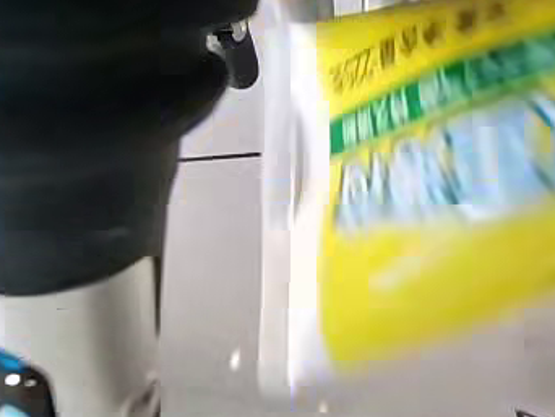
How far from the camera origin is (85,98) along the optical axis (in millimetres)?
57

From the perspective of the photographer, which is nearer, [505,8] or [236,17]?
[236,17]

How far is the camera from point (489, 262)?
0.352 feet

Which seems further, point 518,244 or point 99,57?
point 518,244

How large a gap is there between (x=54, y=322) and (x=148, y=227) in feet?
0.060

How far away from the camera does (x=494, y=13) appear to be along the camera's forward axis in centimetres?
9.9

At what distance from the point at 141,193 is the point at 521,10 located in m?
0.080

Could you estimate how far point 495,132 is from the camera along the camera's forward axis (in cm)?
10.5

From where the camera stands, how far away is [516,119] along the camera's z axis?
0.104 m

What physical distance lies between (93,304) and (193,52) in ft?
0.122

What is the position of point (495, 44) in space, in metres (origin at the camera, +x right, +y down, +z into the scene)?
(0.045, -0.034, 0.101)

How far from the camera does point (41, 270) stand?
0.068 meters

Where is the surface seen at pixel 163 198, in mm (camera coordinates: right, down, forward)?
(-16, -1, 76)

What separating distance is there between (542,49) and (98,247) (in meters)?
0.089

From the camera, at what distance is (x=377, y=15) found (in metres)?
0.113

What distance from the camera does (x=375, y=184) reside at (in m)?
0.117

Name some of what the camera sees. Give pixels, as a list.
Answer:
- yellow packet (531, 116)
